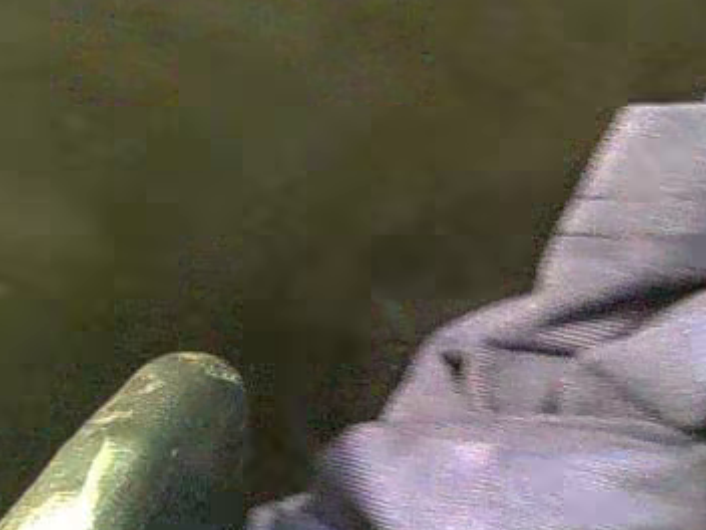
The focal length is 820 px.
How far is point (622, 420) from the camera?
109 millimetres

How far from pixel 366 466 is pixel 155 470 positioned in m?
0.05

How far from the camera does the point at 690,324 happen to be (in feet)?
0.32

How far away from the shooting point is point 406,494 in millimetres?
111

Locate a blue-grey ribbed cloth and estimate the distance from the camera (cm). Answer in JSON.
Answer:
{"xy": [596, 514], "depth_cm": 10.0}

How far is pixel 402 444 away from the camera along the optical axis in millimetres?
121

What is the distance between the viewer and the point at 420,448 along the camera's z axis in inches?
4.66

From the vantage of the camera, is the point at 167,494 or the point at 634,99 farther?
the point at 634,99

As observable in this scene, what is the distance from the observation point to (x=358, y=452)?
12.1 cm

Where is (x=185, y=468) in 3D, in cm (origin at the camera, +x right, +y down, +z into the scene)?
(-1.5, 1.9, 7.5)

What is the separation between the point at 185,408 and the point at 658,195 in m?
0.07

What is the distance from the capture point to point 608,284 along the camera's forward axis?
0.12 m

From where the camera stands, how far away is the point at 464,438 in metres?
0.12

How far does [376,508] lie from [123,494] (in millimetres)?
52

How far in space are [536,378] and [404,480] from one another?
0.03 metres

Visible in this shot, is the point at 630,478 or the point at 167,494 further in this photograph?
the point at 630,478

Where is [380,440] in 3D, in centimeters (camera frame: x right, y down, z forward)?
(0.4, 2.7, 12.3)
